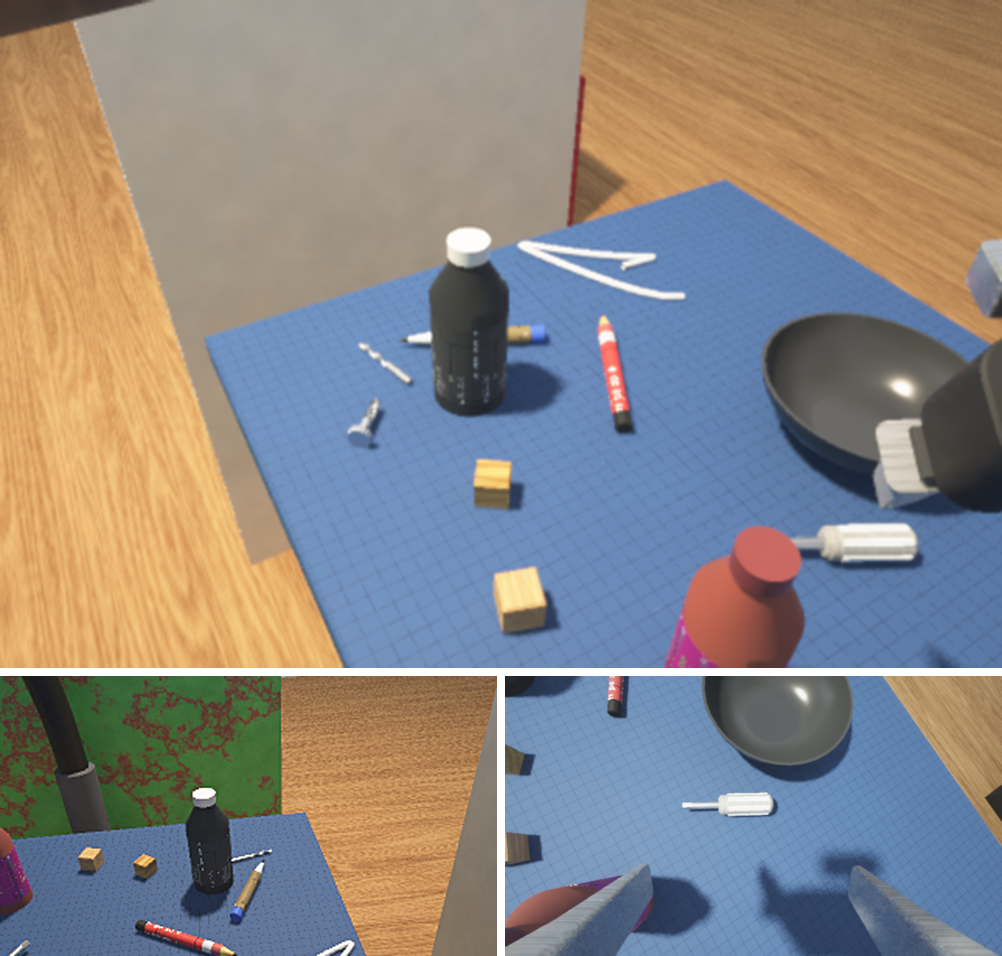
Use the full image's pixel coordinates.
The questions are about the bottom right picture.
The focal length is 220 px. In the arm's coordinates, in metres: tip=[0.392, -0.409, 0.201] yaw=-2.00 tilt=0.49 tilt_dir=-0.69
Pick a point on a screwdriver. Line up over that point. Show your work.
Screwdriver: pixel (736, 804)
Spot straight below the gripper: (733, 865)
Gap right in the picture ≈ 0.001 m
Gap up in the picture ≈ 0.067 m
Picture right, in the arm's axes = (cos(yaw), sin(yaw)) = (cos(-2.00), sin(-2.00)) = (-0.416, -0.909)
Picture up, in the arm's axes = (-sin(yaw), cos(yaw)) = (0.909, -0.416)
Move = gap right × picture right + gap up × picture up = 0.001 × (-0.416, -0.909) + 0.067 × (0.909, -0.416) = (0.060, -0.029) m
Goal = tip + move = (0.392, -0.409) + (0.060, -0.029) = (0.452, -0.438) m
Length of the move = √(0.060² + (-0.029)²) = 0.067 m
Lined up to begin with (within 0.02 m)? 0.067 ≥ 0.02, so no
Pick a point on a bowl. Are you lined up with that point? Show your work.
Bowl: pixel (780, 715)
Spot straight below the gripper: (733, 865)
Gap right in the picture ≈ 0.058 m
Gap up in the picture ≈ 0.195 m
Picture right, in the arm's axes = (cos(yaw), sin(yaw)) = (cos(-2.00), sin(-2.00)) = (-0.416, -0.909)
Picture up, in the arm's axes = (-sin(yaw), cos(yaw)) = (0.909, -0.416)
Move = gap right × picture right + gap up × picture up = 0.058 × (-0.416, -0.909) + 0.195 × (0.909, -0.416) = (0.153, -0.134) m
Goal = tip + move = (0.392, -0.409) + (0.153, -0.134) = (0.545, -0.543) m
Length of the move = √(0.153² + (-0.134)²) = 0.203 m
Lined up (within 0.02 m)? 0.203 ≥ 0.02, so no
